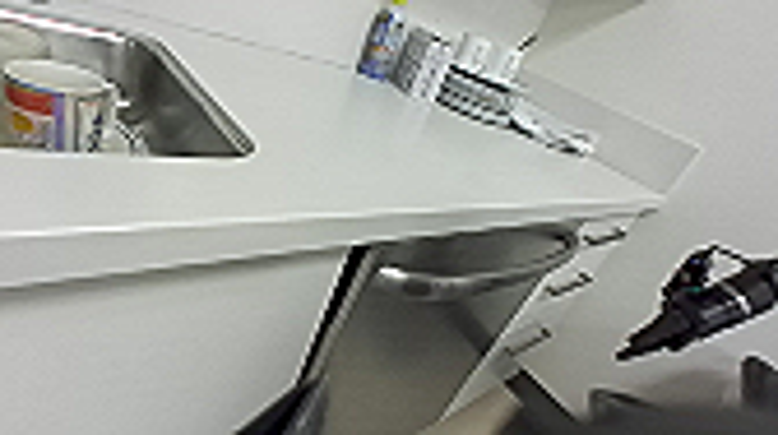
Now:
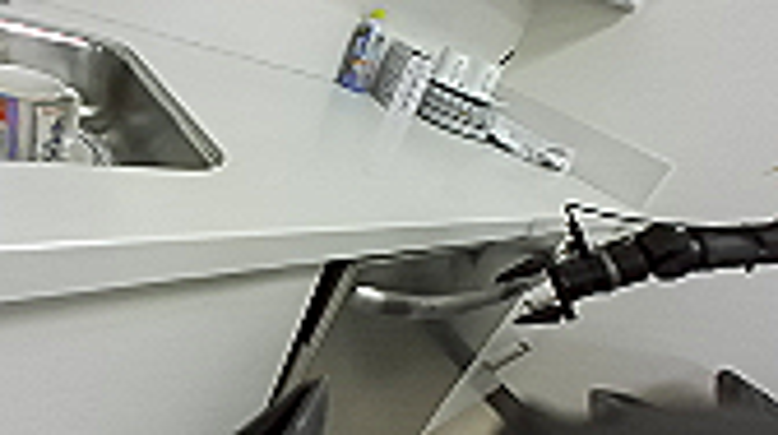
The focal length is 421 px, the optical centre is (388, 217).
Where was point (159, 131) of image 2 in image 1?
[190, 122]
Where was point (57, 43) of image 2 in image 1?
[94, 39]
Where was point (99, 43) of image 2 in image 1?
[132, 39]
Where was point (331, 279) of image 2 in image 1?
[356, 261]
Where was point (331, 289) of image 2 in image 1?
[355, 270]
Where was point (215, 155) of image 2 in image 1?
[245, 143]
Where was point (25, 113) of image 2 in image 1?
[69, 107]
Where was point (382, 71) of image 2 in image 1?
[401, 58]
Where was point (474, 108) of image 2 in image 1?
[496, 94]
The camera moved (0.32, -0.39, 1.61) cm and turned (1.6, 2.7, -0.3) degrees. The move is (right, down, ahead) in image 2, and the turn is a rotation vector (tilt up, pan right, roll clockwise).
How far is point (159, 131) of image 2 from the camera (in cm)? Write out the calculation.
Same point in image 1: (190, 122)
Lens distortion: small
With the camera's turn undone = (190, 122) rotated by (-1.6, -2.7, 0.3) degrees = (167, 131)
Disparity in x = 167 - 159 = 8 px, too small to triangulate
Depth ≈ 52.1 cm
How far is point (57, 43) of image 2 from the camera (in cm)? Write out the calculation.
Same point in image 1: (94, 39)
Lens distortion: small
With the camera's turn undone = (94, 39) rotated by (-1.6, -2.7, 0.3) degrees = (68, 45)
Disparity in x = 68 - 57 = 11 px
Pixels from centre = 68 - 388 = -320 px
Depth = (focal length × move right - pixels from centre × move ahead) / disparity = (421 × 0.32 - (-320) × 1.61) / 11 = (134.72 - (-515.2)) / 11 = 649.92 / 11 = 59.1 cm
